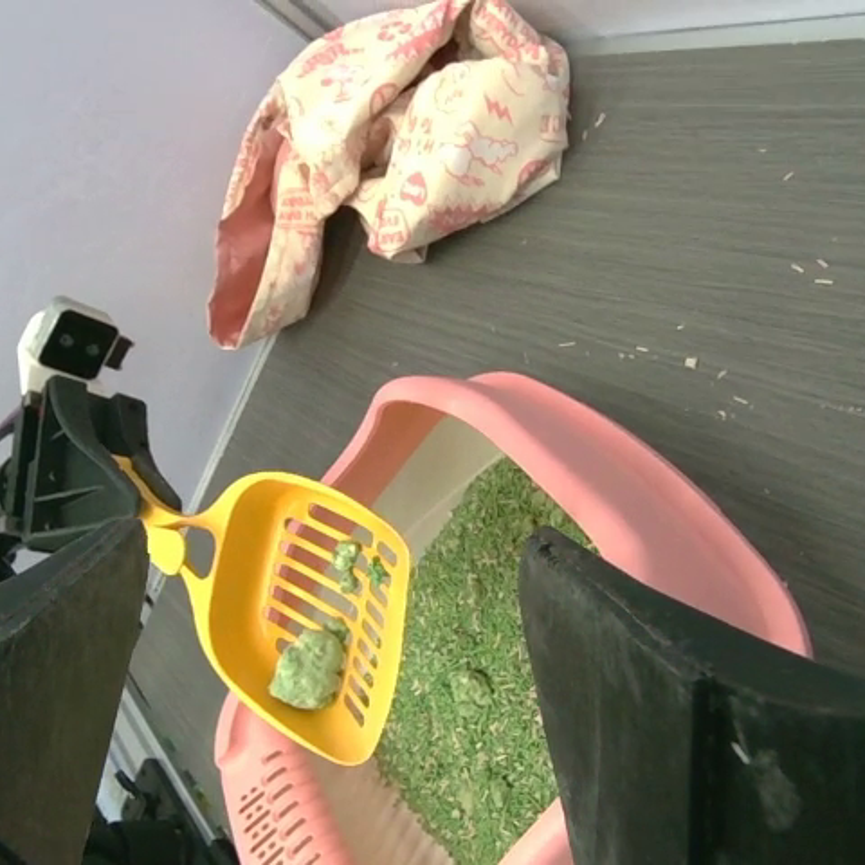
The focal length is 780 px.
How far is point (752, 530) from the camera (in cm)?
41.7
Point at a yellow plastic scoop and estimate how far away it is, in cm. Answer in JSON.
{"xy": [276, 590], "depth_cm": 35.3}
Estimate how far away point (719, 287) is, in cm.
47.0
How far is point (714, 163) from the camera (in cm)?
49.6
